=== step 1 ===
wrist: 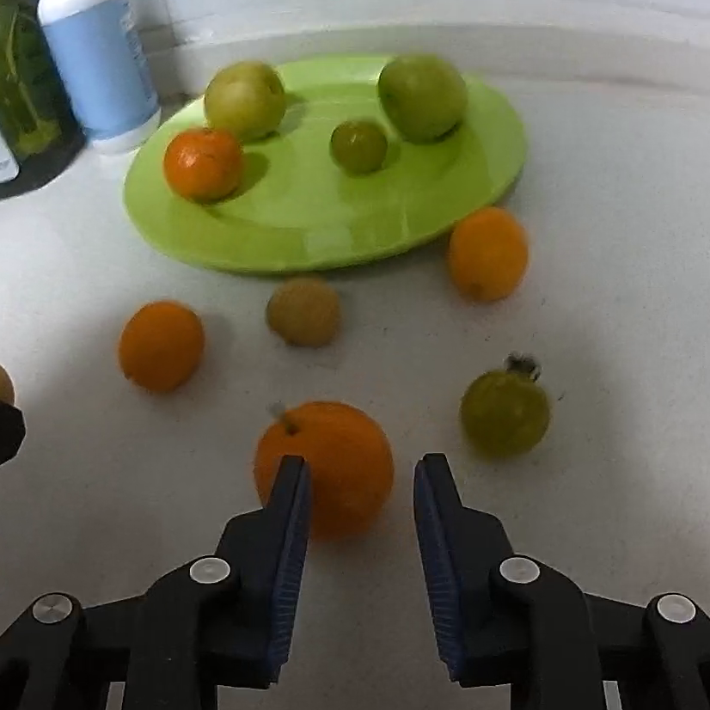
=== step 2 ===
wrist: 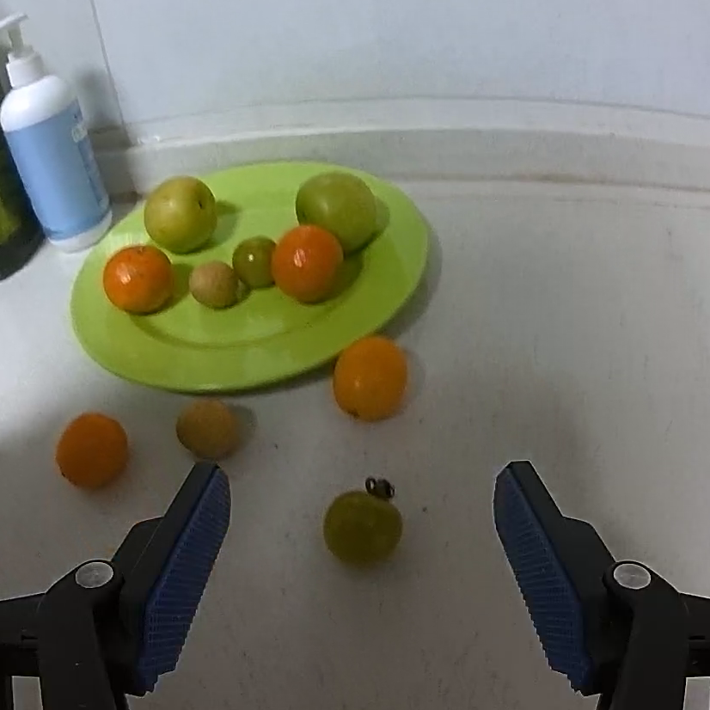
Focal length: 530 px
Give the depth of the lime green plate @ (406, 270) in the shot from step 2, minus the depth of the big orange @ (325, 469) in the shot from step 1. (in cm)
17.3
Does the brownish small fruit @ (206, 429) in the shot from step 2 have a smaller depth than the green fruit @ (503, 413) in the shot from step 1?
No.
